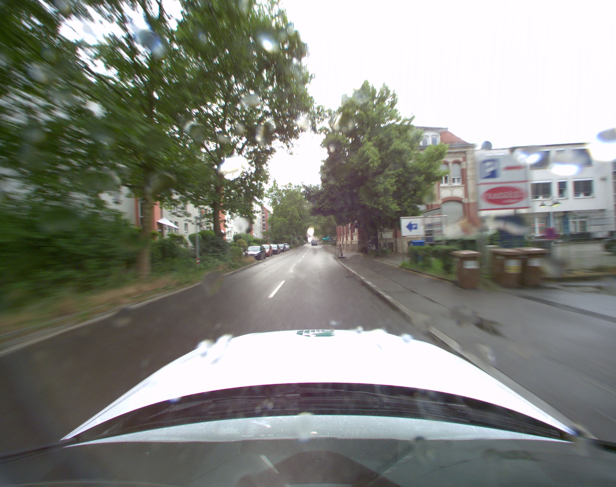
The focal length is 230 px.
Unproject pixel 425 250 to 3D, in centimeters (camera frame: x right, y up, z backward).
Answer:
(468, -36, -950)

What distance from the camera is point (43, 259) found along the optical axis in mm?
5553

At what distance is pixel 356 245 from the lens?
23742 millimetres

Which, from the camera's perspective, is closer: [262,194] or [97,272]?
[97,272]

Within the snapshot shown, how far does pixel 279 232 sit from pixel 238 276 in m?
48.3

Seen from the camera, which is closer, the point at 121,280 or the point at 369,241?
the point at 121,280

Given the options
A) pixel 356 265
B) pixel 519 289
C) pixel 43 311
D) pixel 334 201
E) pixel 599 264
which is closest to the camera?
pixel 43 311

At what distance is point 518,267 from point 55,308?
465 inches

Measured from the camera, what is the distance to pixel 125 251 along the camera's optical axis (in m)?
7.64

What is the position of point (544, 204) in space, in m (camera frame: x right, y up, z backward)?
(23.38, 3.72, -23.22)

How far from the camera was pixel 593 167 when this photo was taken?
23.3 metres

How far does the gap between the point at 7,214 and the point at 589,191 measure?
1554 inches

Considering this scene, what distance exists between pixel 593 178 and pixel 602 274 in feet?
87.8

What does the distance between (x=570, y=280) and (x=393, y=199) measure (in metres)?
10.9

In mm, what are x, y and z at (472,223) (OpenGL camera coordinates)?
(16015, 1810, -23031)

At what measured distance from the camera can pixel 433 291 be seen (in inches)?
257

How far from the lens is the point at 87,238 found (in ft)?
20.6

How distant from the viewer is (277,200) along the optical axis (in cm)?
5668

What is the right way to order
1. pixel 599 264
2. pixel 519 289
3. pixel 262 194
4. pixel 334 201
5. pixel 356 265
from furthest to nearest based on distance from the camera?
1. pixel 262 194
2. pixel 334 201
3. pixel 356 265
4. pixel 599 264
5. pixel 519 289

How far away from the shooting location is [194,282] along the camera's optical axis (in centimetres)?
950

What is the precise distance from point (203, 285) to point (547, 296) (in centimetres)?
1062

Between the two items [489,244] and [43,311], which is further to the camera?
[489,244]

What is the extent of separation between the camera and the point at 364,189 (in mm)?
16581
